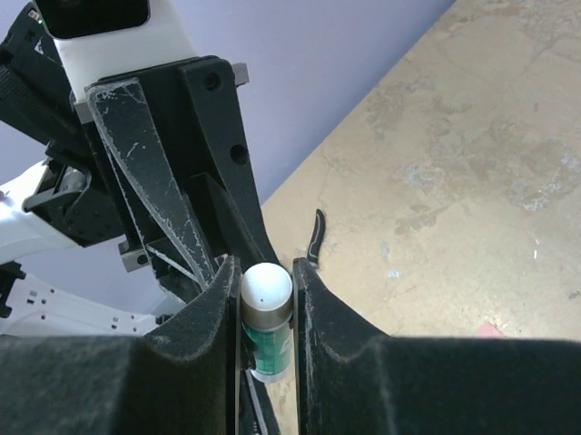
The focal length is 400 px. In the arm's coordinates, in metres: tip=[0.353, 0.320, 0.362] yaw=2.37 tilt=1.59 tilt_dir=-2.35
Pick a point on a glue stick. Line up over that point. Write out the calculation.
Glue stick: pixel (267, 281)
Spot straight below the gripper: below the picture
Gap right in the picture ~ 0.012 m
Gap up in the picture ~ -0.008 m (as if seen from straight overhead; perspective puts the point's pixel above the landing spot)
Picture right, in the arm's axes = (cos(yaw), sin(yaw)) = (cos(2.37), sin(2.37)) = (-0.717, 0.697)
Picture up, in the arm's axes = (-sin(yaw), cos(yaw)) = (-0.697, -0.717)
Move = gap right * picture right + gap up * picture up = 0.012 * (-0.717, 0.697) + (-0.008) * (-0.697, -0.717) = (-0.003, 0.014) m
New position = tip + move = (0.353, 0.320) + (-0.003, 0.014) = (0.350, 0.334) m
Distance to move = sqrt((-0.003)**2 + 0.014**2) = 0.014 m
Lined up before moving (within 0.02 m)? 0.014 < 0.02, so yes
